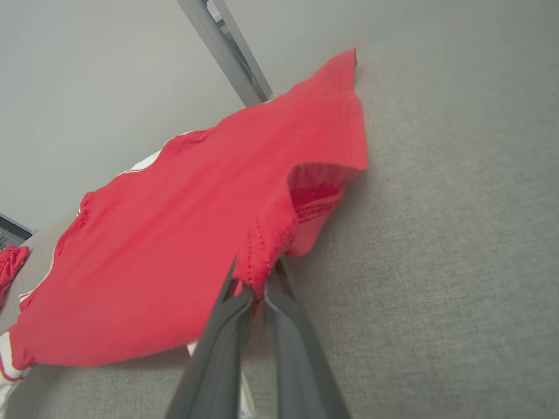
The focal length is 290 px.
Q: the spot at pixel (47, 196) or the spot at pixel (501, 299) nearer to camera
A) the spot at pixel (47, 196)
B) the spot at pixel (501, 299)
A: B
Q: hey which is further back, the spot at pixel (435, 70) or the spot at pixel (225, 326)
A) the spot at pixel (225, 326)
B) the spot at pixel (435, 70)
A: B
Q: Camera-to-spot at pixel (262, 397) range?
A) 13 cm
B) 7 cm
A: A
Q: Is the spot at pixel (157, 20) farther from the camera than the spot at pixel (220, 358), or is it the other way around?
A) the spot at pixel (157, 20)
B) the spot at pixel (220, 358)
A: A
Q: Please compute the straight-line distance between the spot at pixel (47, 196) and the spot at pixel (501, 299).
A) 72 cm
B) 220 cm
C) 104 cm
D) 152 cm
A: C
